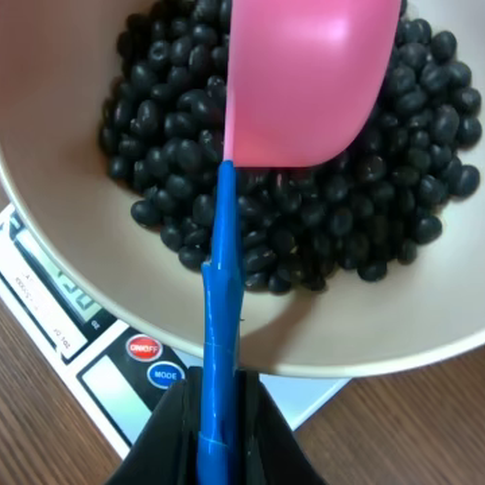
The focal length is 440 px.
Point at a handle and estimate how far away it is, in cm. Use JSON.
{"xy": [222, 275], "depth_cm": 7.8}
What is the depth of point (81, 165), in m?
0.144
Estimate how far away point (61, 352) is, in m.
0.186
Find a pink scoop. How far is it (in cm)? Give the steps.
Pixel: (310, 51)
Endpoints: (228, 83), (380, 83)
Apparent span = 380 - 228 = 152 px
True span ≈ 3.3 cm
Depth = focal length · true span / apparent span = 440 · 3.3 / 152 = 9.6 cm
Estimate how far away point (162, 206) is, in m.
0.153
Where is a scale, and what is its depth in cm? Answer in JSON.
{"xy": [119, 369], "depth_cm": 18.1}
